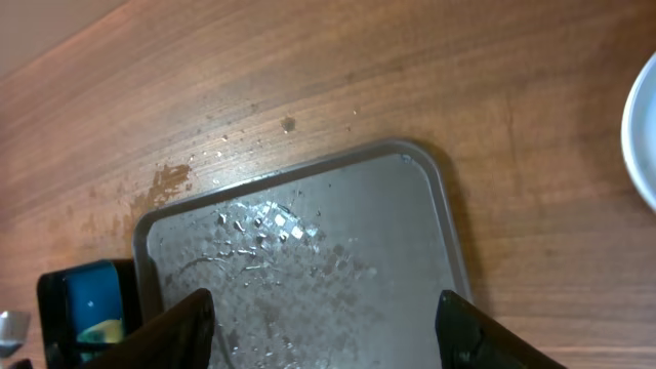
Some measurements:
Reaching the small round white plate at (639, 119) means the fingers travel 229mm right, 14mm up and 169mm forward.
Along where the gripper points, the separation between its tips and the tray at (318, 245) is 221mm.
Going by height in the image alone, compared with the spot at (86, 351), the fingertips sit higher.
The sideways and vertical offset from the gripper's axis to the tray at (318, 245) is 9mm left and 135mm down.
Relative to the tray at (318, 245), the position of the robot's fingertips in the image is lower.
